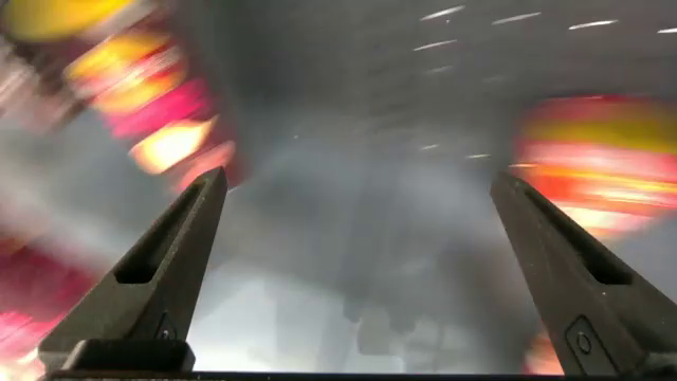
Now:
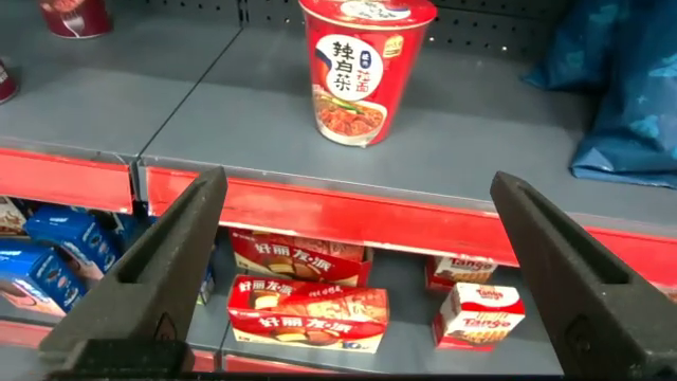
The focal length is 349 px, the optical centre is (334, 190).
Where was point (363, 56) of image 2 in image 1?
out of view
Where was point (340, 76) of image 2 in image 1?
out of view
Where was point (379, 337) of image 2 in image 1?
out of view
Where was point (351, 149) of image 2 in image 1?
out of view
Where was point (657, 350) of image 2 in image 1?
on the gripper
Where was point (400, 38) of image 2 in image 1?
out of view
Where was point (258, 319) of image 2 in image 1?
out of view
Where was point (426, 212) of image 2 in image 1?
out of view
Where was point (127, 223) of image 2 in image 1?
hidden
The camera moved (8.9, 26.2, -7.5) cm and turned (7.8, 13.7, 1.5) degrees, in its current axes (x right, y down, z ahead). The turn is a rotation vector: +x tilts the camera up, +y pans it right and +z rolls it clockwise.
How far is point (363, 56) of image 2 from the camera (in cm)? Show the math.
In image 1: out of view, so can't triangulate
Depth by eye ≈ 24.2 cm
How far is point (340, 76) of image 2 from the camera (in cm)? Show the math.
In image 1: out of view, so can't triangulate
Depth by eye ≈ 25.9 cm
